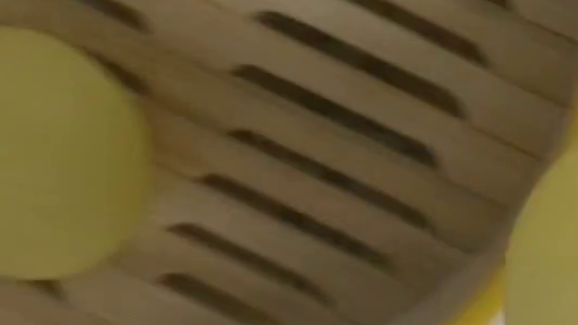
| the spot at pixel (89,130) depth estimate (meters) | 0.225 |
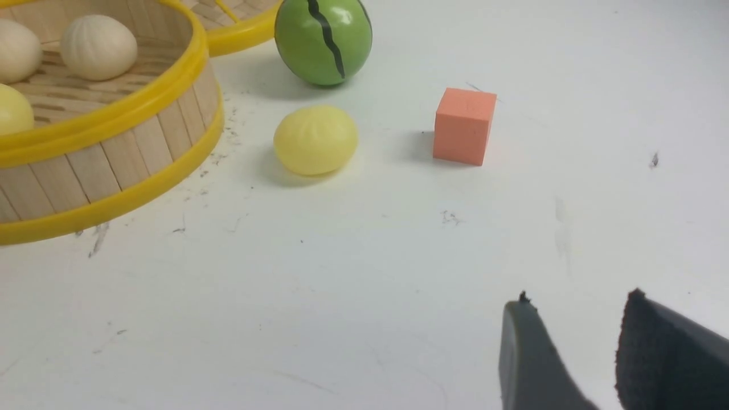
| the spot at pixel (636,373) depth estimate (meters) | 0.105 |
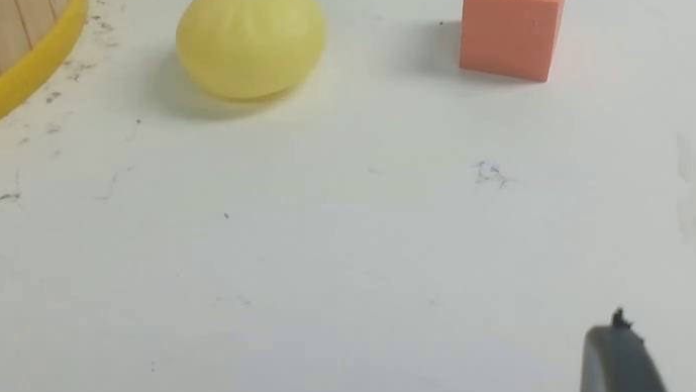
| the spot at pixel (117,174) depth estimate (meters) | 0.312 |
